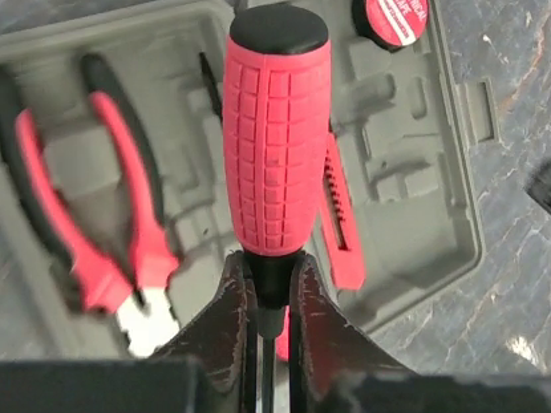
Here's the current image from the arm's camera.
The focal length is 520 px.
The camera is separated from the point at (x=398, y=186) by 306 mm.
The camera is separated from the point at (x=186, y=310) by 249 mm.
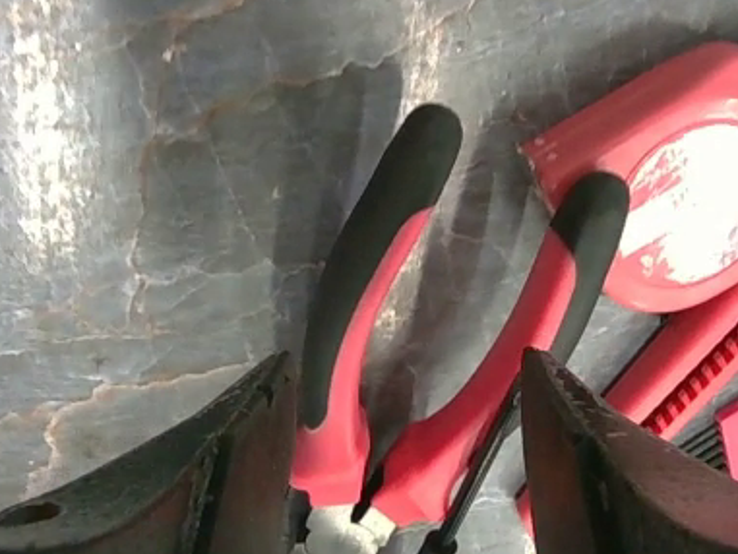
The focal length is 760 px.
The camera is separated from the point at (x=386, y=390) by 205 mm.
The camera is separated from the point at (x=123, y=357) by 183 mm.
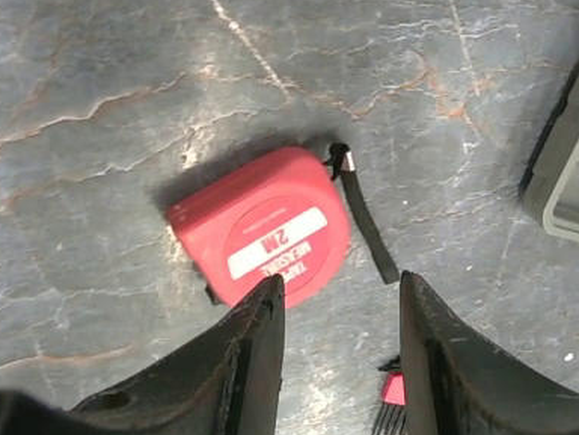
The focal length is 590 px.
The camera is separated from the point at (x=463, y=408) by 67 mm.
The camera is separated from the point at (x=68, y=248) by 214 mm.
